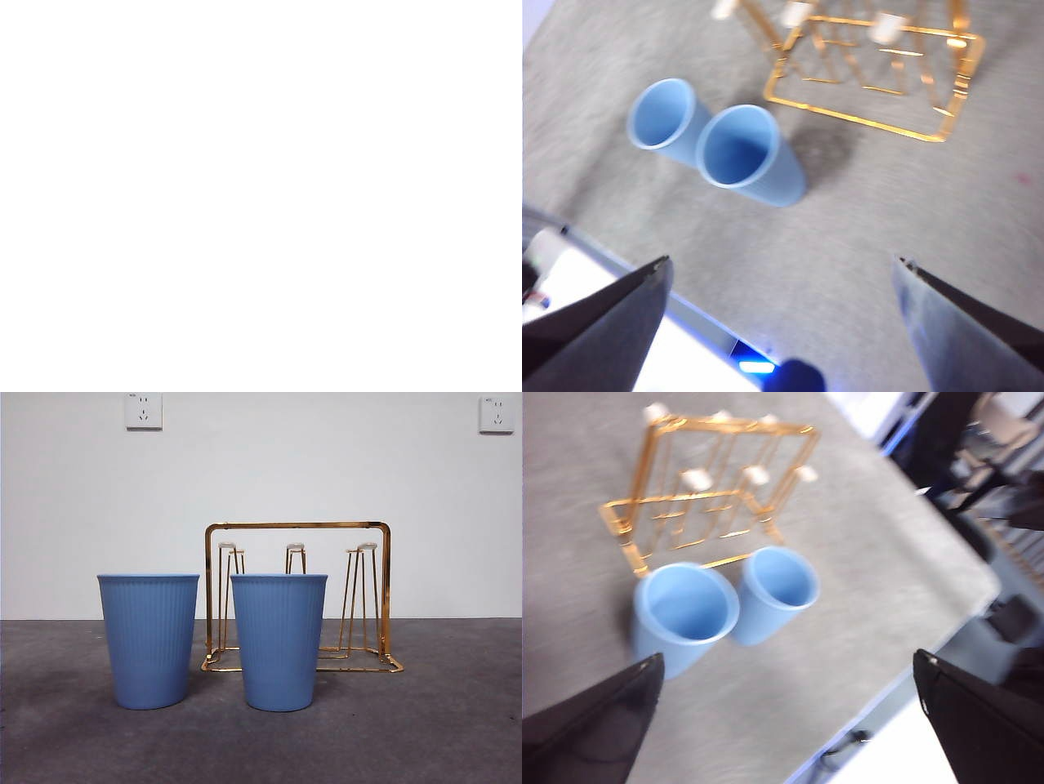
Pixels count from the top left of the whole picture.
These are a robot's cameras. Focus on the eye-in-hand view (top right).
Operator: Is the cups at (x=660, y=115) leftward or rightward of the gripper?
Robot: left
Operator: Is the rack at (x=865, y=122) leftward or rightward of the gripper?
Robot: right
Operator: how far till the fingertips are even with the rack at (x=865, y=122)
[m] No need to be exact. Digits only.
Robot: 0.30
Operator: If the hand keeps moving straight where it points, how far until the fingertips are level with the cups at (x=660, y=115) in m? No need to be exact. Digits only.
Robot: 0.32
